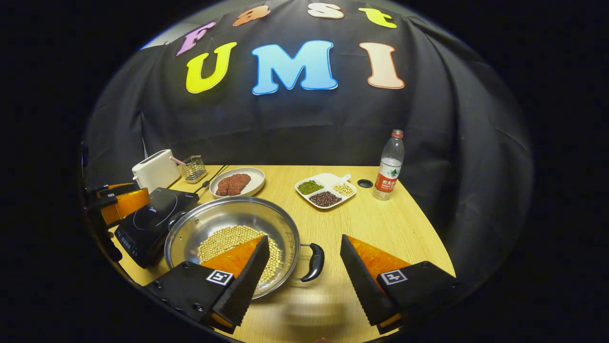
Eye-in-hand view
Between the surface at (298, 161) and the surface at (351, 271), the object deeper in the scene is the surface at (298, 161).
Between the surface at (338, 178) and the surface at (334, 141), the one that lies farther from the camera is the surface at (334, 141).
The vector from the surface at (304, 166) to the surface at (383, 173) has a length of 36 cm.
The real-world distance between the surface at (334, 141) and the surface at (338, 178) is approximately 20 cm.
